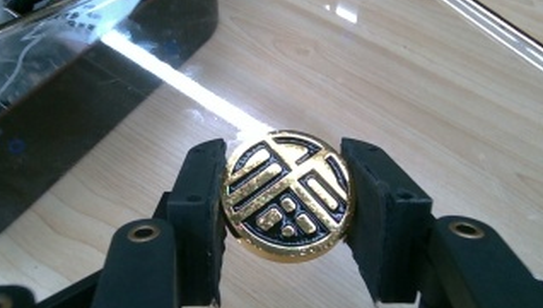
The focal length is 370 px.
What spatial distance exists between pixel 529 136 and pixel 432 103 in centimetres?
6.4

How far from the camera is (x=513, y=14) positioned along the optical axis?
12.03 inches

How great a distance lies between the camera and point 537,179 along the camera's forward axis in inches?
9.23

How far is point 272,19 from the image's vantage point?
0.284 meters

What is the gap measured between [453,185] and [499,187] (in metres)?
0.028

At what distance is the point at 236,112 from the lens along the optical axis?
0.788ft

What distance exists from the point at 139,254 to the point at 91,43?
150mm

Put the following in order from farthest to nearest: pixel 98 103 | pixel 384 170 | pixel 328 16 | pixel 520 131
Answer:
pixel 328 16 → pixel 520 131 → pixel 98 103 → pixel 384 170

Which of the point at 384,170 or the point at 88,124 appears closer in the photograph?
the point at 384,170

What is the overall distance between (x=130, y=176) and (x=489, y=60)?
0.869 feet

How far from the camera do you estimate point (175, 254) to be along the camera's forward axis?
63 mm

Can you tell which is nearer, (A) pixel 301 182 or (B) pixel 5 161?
(A) pixel 301 182

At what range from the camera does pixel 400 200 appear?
0.073 meters

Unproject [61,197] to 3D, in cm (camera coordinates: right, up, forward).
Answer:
(-11.7, -2.4, 20.2)

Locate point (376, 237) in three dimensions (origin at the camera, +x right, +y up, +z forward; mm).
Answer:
(22, -17, 80)

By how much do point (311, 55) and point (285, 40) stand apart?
0.023 metres

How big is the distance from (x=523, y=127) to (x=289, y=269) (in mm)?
184

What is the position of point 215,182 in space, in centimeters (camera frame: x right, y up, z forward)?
(-1.2, -0.6, 8.3)

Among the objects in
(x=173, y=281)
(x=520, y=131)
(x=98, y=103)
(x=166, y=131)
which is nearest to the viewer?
(x=173, y=281)

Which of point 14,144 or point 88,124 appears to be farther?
point 88,124

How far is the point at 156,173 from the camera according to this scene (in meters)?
0.215

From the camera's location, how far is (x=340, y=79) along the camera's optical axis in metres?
0.260

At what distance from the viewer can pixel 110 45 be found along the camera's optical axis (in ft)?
0.609
